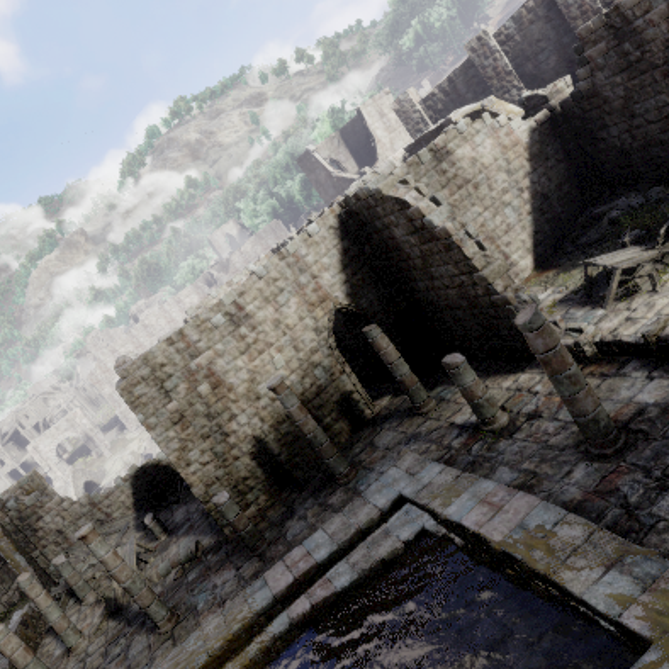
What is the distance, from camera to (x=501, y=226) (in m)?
22.8

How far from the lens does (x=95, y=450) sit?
61.9m

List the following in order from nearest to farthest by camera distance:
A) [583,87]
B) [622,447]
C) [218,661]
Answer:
1. [622,447]
2. [218,661]
3. [583,87]

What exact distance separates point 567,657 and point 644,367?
7333 mm

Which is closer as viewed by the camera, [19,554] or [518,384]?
[518,384]

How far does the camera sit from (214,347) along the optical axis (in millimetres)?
18511

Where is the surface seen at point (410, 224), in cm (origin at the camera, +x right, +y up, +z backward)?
(216, 335, -1750)

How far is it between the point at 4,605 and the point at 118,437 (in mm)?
31560

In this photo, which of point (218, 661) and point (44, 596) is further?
point (44, 596)

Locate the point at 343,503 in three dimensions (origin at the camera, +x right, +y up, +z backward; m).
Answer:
(0.16, -4.98, -15.97)

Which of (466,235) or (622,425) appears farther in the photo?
(466,235)

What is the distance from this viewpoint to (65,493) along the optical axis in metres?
45.9

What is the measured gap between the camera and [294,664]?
11.6 meters

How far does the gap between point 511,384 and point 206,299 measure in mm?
16688

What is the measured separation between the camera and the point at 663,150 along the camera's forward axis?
21.2 meters

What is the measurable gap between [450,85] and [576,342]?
2244cm

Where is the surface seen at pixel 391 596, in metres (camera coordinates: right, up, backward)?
(1.14, -5.70, -11.86)

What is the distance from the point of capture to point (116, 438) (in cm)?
6313

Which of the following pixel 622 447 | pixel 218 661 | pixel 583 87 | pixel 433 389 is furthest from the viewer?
pixel 583 87

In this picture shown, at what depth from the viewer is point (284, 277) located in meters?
19.5

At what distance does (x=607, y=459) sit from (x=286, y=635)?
26.2ft

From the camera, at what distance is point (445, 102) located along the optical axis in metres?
33.1

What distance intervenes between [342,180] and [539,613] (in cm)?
3621
